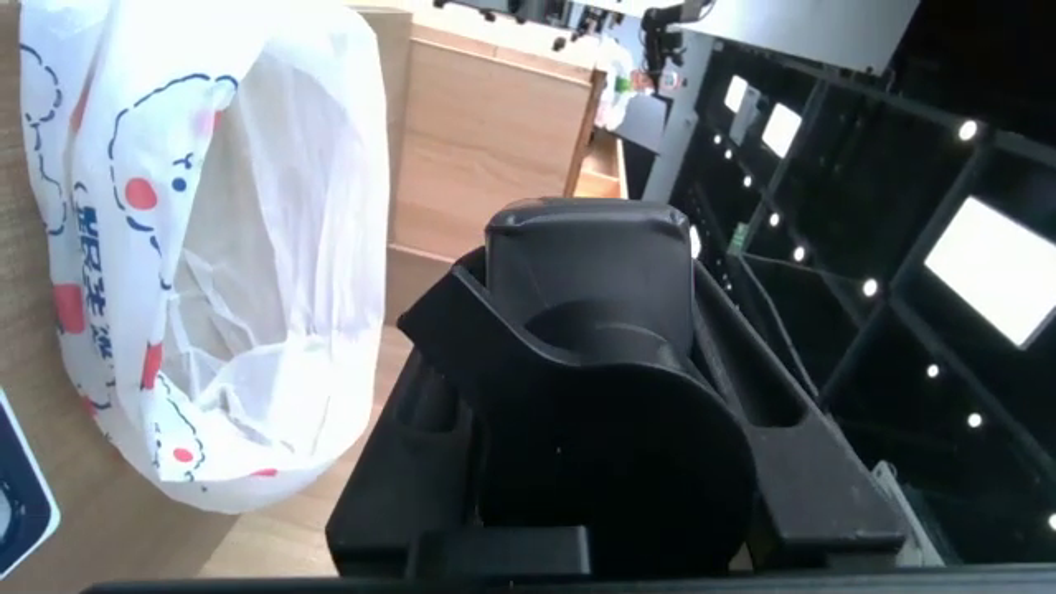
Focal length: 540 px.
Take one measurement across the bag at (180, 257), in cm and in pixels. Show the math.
Physical size ≈ 22.6 cm
Edges: (48, 257), (385, 257)
Size in the image = 385 - 48 = 337 px
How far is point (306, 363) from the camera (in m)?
0.464
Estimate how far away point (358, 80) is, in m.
0.353
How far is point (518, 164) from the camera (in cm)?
77.4
